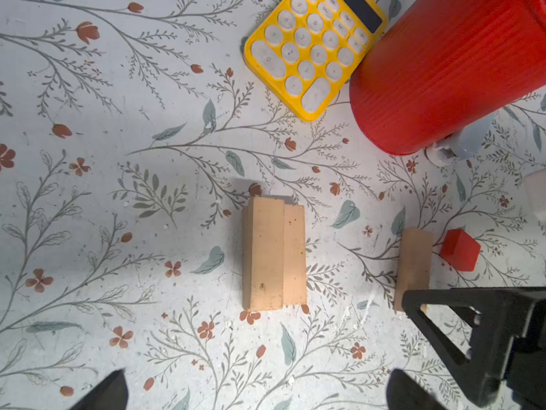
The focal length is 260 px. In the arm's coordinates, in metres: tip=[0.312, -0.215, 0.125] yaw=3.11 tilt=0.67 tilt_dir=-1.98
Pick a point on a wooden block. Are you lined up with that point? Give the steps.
Wooden block: at (416, 245)
Going straight down, the gripper lands at: (212, 330)
Gap right in the picture: about 0.188 m
Gap up in the picture: about 0.065 m
Picture right, in the arm's axes = (cos(yaw), sin(yaw)) = (cos(3.11), sin(3.11)) = (-1.000, 0.032)
Picture up, in the arm's axes = (-sin(yaw), cos(yaw)) = (-0.032, -1.000)
Move = gap right * picture right + gap up * picture up = 0.188 * (-1.000, 0.032) + 0.065 * (-0.032, -1.000) = (-0.190, -0.059) m
New position = tip + move = (0.312, -0.215) + (-0.190, -0.059) = (0.122, -0.274) m
Length of the move = sqrt((-0.190)^2 + (-0.059)^2) = 0.199 m
Lined up (within 0.02 m)? 0.199 >= 0.02, so no
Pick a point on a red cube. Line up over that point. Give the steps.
Red cube: at (460, 250)
Going straight down, the gripper lands at: (212, 330)
Gap right in the picture: about 0.245 m
Gap up in the picture: about 0.062 m
Picture right, in the arm's axes = (cos(yaw), sin(yaw)) = (cos(3.11), sin(3.11)) = (-1.000, 0.032)
Picture up, in the arm's axes = (-sin(yaw), cos(yaw)) = (-0.032, -1.000)
Move = gap right * picture right + gap up * picture up = 0.245 * (-1.000, 0.032) + 0.062 * (-0.032, -1.000) = (-0.247, -0.054) m
New position = tip + move = (0.312, -0.215) + (-0.247, -0.054) = (0.065, -0.269) m
Length of the move = sqrt((-0.247)^2 + (-0.054)^2) = 0.253 m
Lined up already (within 0.02 m)? 0.253 >= 0.02, so no
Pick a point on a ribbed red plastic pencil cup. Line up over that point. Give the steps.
Ribbed red plastic pencil cup: at (463, 56)
Going straight down, the gripper lands at: (212, 330)
Gap right in the picture: about 0.144 m
Gap up in the picture: about 0.168 m
Picture right, in the arm's axes = (cos(yaw), sin(yaw)) = (cos(3.11), sin(3.11)) = (-1.000, 0.032)
Picture up, in the arm's axes = (-sin(yaw), cos(yaw)) = (-0.032, -1.000)
Move = gap right * picture right + gap up * picture up = 0.144 * (-1.000, 0.032) + 0.168 * (-0.032, -1.000) = (-0.149, -0.163) m
New position = tip + move = (0.312, -0.215) + (-0.149, -0.163) = (0.163, -0.378) m
Length of the move = sqrt((-0.149)^2 + (-0.163)^2) = 0.221 m
Lined up already (within 0.02 m)? 0.221 >= 0.02, so no
